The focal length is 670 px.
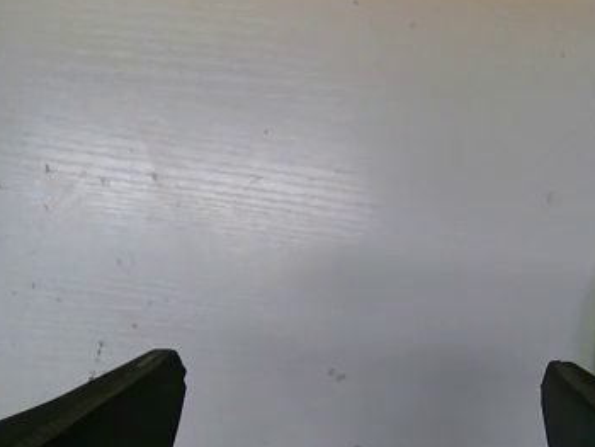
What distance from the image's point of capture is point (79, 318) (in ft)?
1.120

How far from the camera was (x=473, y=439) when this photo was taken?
1.085ft

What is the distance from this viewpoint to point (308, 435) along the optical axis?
33.4 centimetres

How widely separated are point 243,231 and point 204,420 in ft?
0.318

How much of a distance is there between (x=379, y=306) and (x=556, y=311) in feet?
0.304

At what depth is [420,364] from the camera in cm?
33.3

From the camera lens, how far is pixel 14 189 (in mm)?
345

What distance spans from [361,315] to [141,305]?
109 millimetres

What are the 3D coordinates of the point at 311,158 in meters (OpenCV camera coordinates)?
(0.008, -0.032, 0.340)

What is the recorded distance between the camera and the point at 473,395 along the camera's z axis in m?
0.331

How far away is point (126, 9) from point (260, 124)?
3.30 inches

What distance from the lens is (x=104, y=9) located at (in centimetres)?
34.7

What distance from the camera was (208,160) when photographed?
1.122ft

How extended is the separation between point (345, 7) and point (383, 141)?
0.068 meters

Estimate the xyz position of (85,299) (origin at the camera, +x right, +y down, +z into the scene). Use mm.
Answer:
(-103, 38, 341)

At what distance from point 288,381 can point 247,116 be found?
0.133 m

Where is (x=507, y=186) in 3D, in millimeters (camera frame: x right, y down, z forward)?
(107, -19, 335)

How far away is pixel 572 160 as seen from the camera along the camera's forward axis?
1.097 feet
